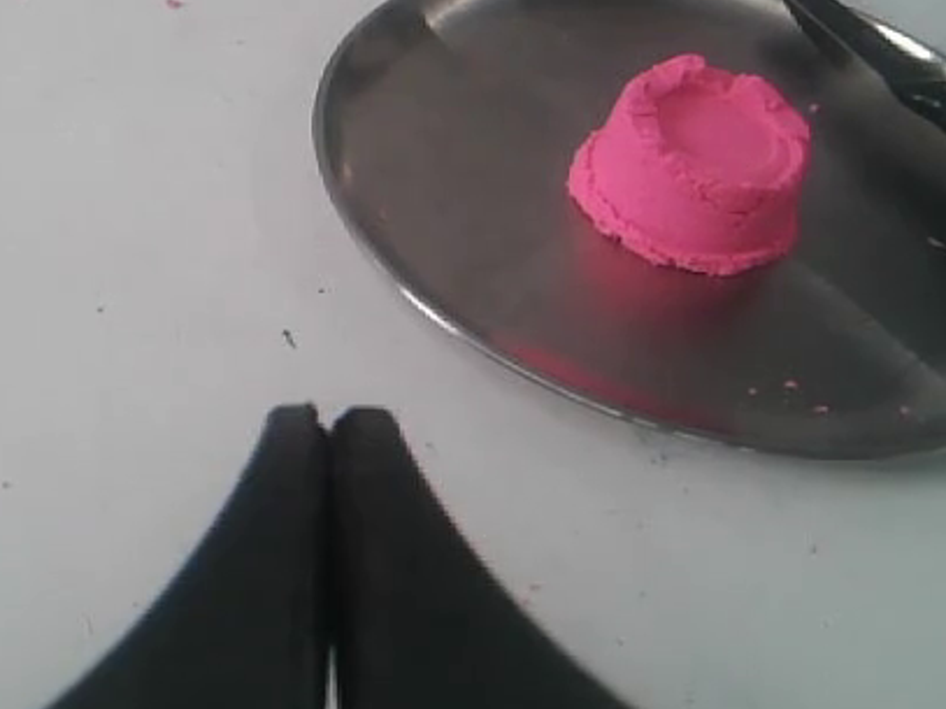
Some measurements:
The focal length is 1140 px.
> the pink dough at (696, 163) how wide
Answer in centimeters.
6.5 centimeters
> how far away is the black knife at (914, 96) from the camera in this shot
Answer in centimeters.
41.7 centimeters
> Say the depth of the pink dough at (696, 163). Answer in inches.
13.8 inches
